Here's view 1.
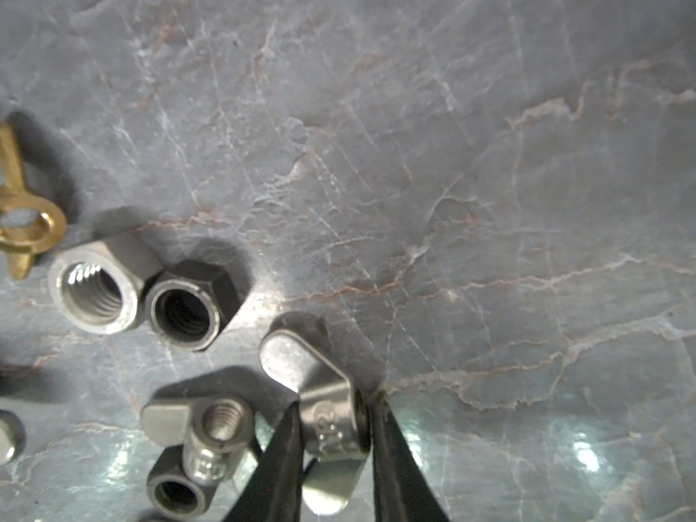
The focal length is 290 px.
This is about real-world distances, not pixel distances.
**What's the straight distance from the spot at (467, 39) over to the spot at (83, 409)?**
Somewhere around 15.9 centimetres.

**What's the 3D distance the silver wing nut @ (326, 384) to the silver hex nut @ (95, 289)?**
That's roughly 7.1 centimetres.

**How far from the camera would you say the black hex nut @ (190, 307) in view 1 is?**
It's roughly 8.2 centimetres from the lens.

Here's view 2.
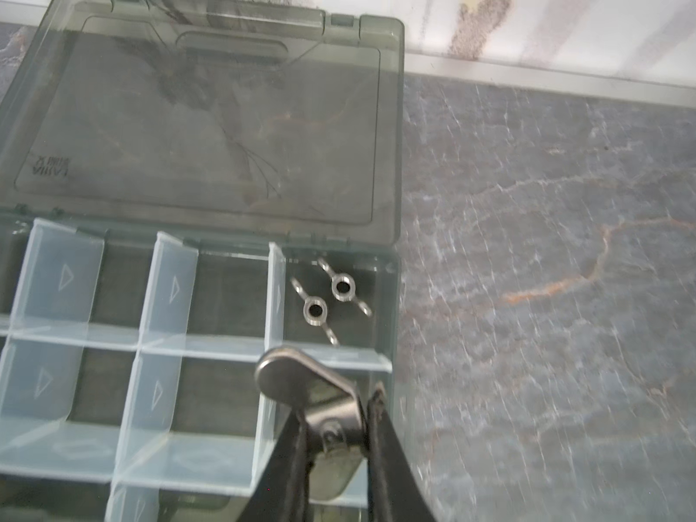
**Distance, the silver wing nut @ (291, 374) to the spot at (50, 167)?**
Close to 28.2 centimetres.

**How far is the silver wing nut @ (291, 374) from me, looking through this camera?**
8.7 centimetres from the camera.

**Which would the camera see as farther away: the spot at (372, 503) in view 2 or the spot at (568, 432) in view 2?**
The spot at (568, 432) in view 2, it's more distant.

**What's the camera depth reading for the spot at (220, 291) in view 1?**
Somewhere near 7.8 centimetres.

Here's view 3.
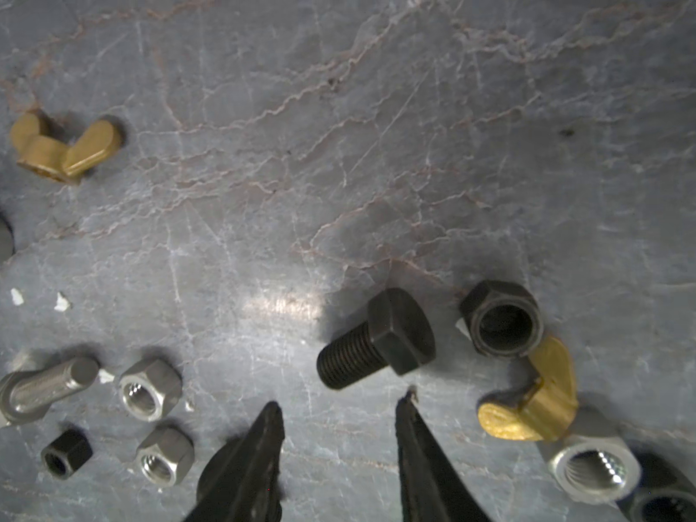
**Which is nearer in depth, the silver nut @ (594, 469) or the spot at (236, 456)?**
The spot at (236, 456) sits closer.

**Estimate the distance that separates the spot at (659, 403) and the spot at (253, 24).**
It comes to 17.6 centimetres.

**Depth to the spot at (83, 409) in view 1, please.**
Maybe 10.4 centimetres.

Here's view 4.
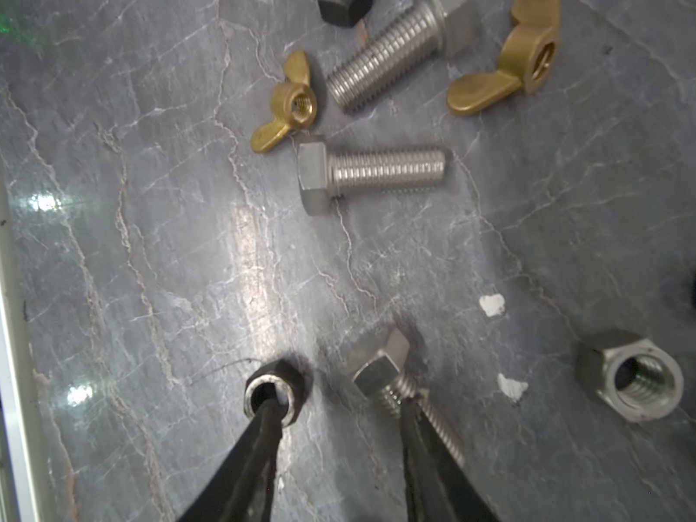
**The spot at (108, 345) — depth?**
That's 12.8 centimetres.

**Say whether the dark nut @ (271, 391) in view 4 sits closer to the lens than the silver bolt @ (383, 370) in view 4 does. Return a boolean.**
false

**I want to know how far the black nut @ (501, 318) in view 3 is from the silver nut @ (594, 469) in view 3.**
Approximately 5.7 centimetres.

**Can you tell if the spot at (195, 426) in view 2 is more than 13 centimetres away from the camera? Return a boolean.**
true

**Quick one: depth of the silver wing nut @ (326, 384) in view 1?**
Maybe 8.7 centimetres.

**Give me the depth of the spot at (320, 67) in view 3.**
Roughly 9.1 centimetres.

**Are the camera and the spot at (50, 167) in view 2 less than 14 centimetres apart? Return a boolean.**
false

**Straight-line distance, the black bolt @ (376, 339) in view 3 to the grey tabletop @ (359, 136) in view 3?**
Close to 6.0 centimetres.

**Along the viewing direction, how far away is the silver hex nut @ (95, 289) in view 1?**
Its depth is about 8.1 centimetres.

